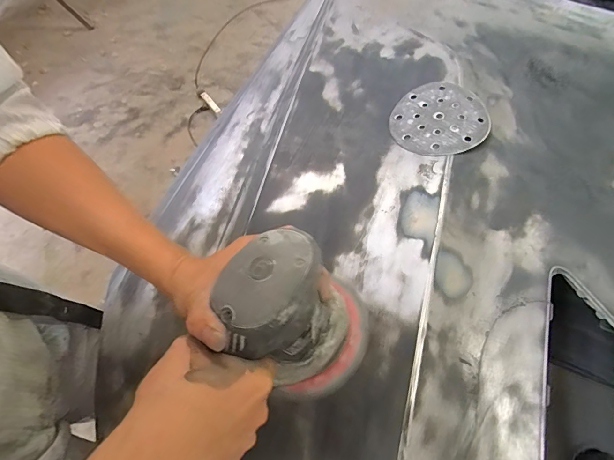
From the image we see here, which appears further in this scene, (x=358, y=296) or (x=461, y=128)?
(x=461, y=128)

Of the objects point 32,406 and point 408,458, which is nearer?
point 408,458

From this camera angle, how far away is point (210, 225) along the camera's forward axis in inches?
21.42

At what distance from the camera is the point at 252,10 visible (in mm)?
2375

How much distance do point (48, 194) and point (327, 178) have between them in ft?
1.058

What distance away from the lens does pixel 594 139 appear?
1.624 feet

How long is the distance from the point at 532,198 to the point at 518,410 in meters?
0.262

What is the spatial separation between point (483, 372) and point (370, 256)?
0.179 meters

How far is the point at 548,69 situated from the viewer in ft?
1.820

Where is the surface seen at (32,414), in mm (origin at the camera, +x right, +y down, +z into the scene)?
(-301, 204, 418)

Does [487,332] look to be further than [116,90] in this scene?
No

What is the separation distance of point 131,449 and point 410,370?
0.846ft

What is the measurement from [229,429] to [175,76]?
7.004ft

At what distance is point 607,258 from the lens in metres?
0.403

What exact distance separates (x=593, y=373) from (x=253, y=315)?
1.897ft

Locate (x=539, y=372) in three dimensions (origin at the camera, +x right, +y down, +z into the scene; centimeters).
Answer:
(24.9, 15.2, 36.4)

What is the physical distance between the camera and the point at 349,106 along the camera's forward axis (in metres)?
0.581

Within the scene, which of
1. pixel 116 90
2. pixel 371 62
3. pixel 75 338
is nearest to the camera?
pixel 75 338

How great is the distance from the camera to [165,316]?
0.488m

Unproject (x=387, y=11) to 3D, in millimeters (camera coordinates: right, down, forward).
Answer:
(156, -418, 684)

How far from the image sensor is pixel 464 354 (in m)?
0.374

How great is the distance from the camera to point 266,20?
233.1 cm

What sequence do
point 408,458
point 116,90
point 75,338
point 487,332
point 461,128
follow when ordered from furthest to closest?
1. point 116,90
2. point 75,338
3. point 461,128
4. point 487,332
5. point 408,458
